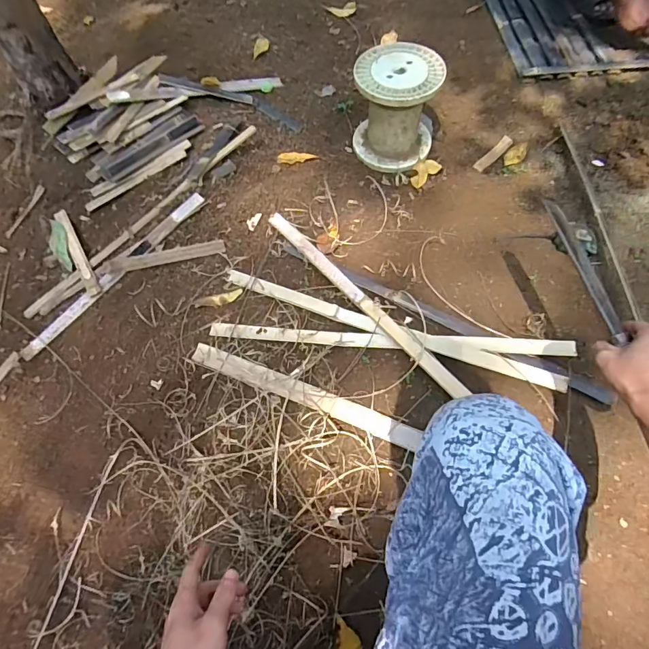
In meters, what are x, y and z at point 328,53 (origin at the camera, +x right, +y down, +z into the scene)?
(0.012, -0.848, 1.334)

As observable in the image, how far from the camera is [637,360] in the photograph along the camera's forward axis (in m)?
0.509

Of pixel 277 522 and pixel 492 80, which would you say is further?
pixel 492 80

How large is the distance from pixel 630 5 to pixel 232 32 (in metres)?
1.160

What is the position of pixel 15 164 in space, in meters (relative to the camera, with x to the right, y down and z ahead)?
(-0.749, -0.388, 1.037)

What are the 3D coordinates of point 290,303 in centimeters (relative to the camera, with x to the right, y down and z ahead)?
(-7.0, -4.4, 88.3)

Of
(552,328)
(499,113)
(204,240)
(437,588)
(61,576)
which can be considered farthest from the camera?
(499,113)

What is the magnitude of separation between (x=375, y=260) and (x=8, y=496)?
0.827 metres

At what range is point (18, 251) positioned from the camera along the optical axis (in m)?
0.964

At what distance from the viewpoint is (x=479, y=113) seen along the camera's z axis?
1.182 metres

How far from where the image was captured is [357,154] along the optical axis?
3.614 ft

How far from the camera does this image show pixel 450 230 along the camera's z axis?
3.153 feet

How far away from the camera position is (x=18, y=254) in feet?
3.152

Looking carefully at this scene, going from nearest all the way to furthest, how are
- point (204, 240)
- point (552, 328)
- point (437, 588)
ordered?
point (437, 588) < point (552, 328) < point (204, 240)

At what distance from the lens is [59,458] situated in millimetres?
784

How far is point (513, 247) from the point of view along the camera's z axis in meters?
0.941

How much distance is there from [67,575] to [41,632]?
7.6 centimetres

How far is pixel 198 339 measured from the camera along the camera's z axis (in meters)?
0.858

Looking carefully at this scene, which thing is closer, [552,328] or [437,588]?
[437,588]

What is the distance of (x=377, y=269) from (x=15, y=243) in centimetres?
82.6

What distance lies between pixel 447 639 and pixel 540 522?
0.119 m

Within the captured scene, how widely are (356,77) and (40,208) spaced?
77.9cm
